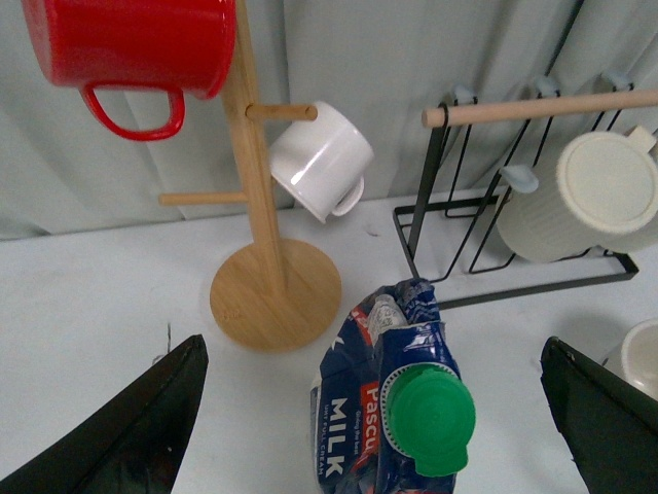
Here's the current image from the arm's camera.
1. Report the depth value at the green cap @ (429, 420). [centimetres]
13.4
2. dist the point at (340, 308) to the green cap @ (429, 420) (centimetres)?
26.5
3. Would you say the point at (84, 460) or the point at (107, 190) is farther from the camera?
point at (107, 190)
